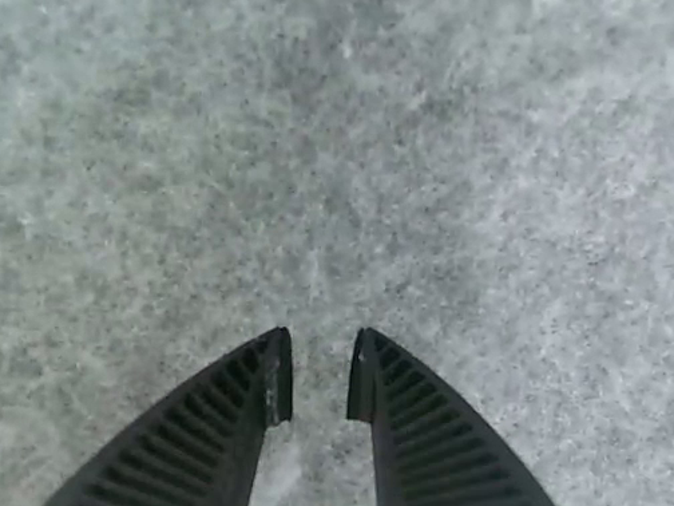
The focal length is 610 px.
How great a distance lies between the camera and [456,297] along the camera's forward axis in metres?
0.133

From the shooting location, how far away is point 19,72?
0.394 feet

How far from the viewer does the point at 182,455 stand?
9.0cm

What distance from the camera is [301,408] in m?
0.132

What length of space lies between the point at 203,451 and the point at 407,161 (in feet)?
0.233

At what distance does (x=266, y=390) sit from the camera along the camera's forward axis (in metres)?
0.111

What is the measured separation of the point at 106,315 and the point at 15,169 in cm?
3.5

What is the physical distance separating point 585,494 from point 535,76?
93mm

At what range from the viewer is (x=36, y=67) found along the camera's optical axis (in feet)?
0.394

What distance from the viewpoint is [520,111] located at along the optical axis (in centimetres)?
13.0

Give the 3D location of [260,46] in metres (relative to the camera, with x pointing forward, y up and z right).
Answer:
(0.123, 0.042, -0.016)

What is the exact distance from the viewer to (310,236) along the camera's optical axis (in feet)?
0.421

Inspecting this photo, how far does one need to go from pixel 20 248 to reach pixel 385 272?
0.076 metres

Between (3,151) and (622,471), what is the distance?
15.0 cm

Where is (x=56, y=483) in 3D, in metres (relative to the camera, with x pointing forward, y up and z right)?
(0.129, -0.049, -0.060)

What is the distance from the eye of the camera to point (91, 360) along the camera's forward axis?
0.417 feet

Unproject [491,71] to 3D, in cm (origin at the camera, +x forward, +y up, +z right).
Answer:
(12.9, 3.8, 3.2)
